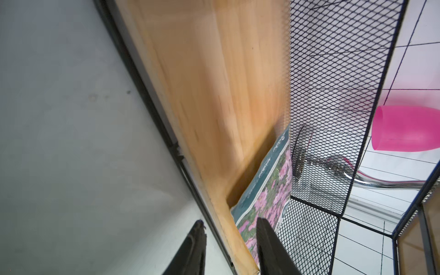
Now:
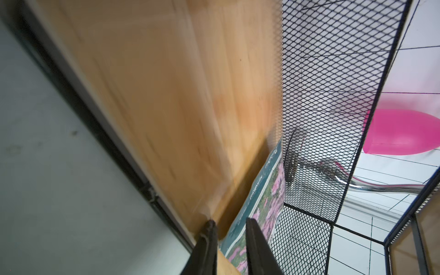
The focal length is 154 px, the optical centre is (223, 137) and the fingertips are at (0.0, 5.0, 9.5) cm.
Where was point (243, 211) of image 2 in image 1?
[253, 187]
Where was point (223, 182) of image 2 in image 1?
[234, 157]
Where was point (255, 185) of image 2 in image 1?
[264, 165]
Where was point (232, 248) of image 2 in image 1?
[242, 219]
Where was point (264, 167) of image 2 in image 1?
[272, 150]
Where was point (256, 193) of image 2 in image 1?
[265, 173]
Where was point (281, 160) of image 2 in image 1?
[288, 148]
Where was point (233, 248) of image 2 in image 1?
[242, 220]
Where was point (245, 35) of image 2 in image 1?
[257, 26]
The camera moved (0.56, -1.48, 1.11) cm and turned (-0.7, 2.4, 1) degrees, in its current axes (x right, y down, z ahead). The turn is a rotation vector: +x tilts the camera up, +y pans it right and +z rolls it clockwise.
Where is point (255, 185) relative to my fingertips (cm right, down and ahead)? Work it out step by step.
Same point in image 1: (264, 165)
Lens distortion: small, but non-square pixels can throw off triangulation
Depth by eye ≈ 12.8 cm
Right of the camera ≈ 2.6 cm
Down from the camera ≈ 3.7 cm
Offset = (right, down, depth) - fingertips = (2.6, 3.7, 12.8) - (0.0, 5.0, 9.5) = (2.6, -1.3, 3.3) cm
Between the fingers? no
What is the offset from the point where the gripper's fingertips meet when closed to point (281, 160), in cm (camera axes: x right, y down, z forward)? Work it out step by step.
Same point in image 1: (288, 148)
Lens distortion: small
Without the rotation = (288, 148) rotated by (0.7, -2.4, -1) degrees = (281, 145)
Shift in y = 145 - 160 = -15 px
Pixels from centre = 145 - 137 = 8 px
Depth = (focal length × move down - pixels from centre × move ahead) / shift = (154 × (-1.48) - 8 × 1.11) / (-15) = (-227.92 - 8.88) / (-15) = -236.8 / (-15) = 15.8 cm
Right of the camera = (x - centre x) × depth / focal length = (281 - 223) × 15.8 / 154 = 6.0 cm
Down from the camera = (y - centre y) × depth / focal length = (160 - 137) × 15.8 / 154 = 2.4 cm
Offset = (right, down, depth) - fingertips = (6.0, 2.4, 15.8) - (0.0, 5.0, 9.5) = (6.0, -2.6, 6.3) cm
Between the fingers? no
